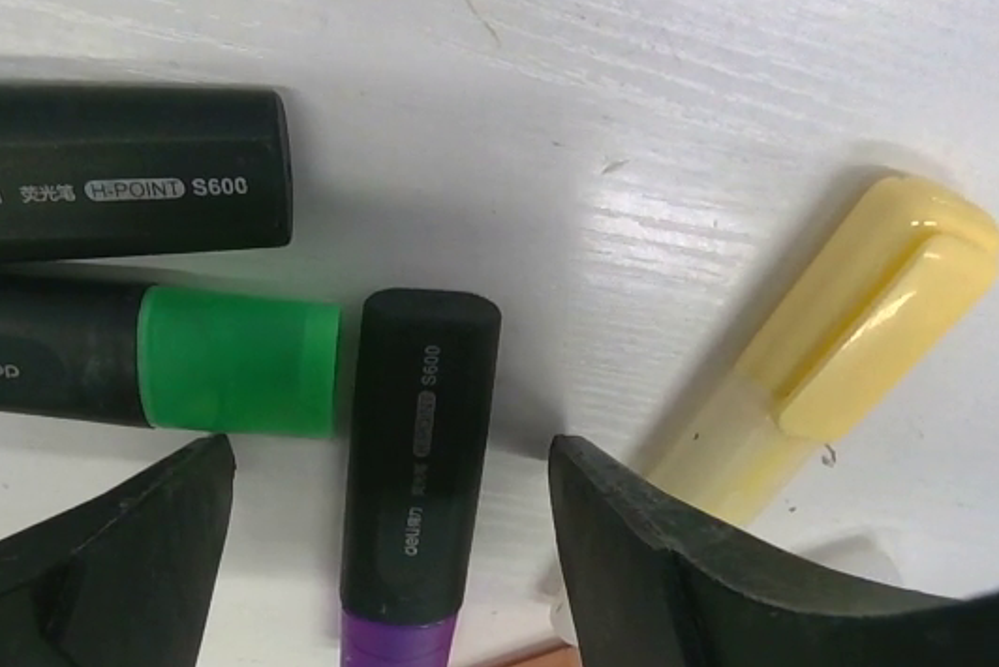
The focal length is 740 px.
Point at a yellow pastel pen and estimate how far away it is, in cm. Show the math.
Location: (907, 263)
Edges: (773, 312), (881, 396)
Size in pixels = √((881 - 773)² + (396 - 312)²) = 137 px
Physical size ≈ 2.3 cm
Depth = focal length · physical size / size in pixels = 740 · 2.3 / 137 = 12.4 cm
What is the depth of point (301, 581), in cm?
17.2
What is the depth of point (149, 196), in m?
0.105
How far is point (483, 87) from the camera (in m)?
0.110
